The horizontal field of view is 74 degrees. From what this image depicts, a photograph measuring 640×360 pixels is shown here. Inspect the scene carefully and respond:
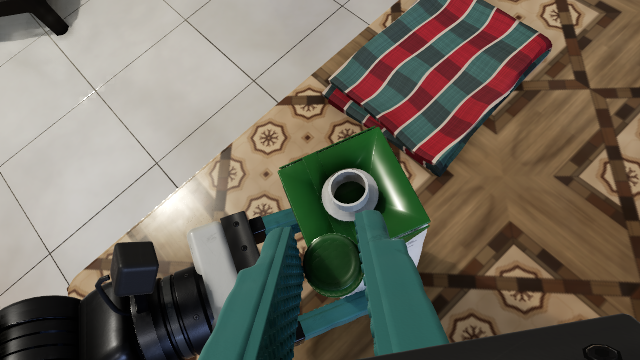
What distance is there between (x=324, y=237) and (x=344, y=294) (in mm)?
26

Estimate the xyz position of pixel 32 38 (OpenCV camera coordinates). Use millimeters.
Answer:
(-1091, -537, 1606)

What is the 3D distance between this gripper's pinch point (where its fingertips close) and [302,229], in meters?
0.052

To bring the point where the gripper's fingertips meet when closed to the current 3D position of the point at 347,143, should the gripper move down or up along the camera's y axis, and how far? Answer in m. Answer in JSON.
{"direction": "up", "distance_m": 0.050}

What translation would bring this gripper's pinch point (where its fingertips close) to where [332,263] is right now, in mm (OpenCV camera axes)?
(2, 8, -3)

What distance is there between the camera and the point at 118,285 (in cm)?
24.1

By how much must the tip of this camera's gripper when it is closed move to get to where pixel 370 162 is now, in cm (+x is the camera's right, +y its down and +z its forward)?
(2.5, -3.8, 5.9)

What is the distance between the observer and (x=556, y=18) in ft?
1.709

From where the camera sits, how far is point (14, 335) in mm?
272

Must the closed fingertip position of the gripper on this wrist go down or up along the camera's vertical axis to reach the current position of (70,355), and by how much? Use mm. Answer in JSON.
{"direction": "down", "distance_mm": 86}

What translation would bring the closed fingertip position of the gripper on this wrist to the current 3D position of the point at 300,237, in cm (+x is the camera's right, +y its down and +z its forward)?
(-2.5, 3.5, 28.1)

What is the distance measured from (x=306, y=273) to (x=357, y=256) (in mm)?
23

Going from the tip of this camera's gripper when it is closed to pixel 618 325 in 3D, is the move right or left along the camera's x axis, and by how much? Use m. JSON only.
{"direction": "right", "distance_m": 0.043}

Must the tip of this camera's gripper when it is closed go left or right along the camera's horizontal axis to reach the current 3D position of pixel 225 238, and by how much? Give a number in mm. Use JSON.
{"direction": "left", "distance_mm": 76}

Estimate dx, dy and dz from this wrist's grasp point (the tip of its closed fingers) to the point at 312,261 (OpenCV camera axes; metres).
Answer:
(-0.007, 0.007, -0.001)

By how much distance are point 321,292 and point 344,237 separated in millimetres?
25

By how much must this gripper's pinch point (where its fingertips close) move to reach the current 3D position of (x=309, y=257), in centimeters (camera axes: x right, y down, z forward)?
(-0.8, 0.5, -0.1)

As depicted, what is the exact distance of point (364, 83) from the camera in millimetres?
504

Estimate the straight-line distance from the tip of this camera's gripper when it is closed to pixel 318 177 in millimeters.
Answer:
67

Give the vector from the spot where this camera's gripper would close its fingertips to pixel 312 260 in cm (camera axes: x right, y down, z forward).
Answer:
(-0.7, 0.7, -0.1)
